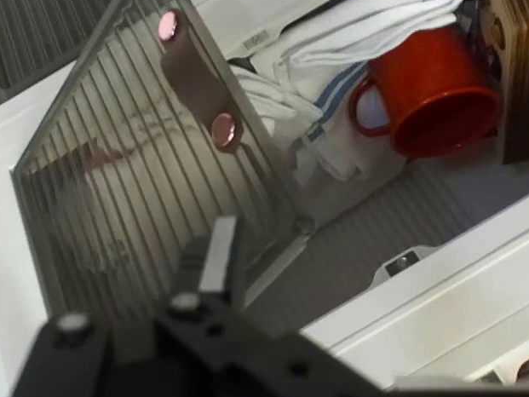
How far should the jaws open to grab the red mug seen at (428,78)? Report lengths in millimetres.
around 112 mm
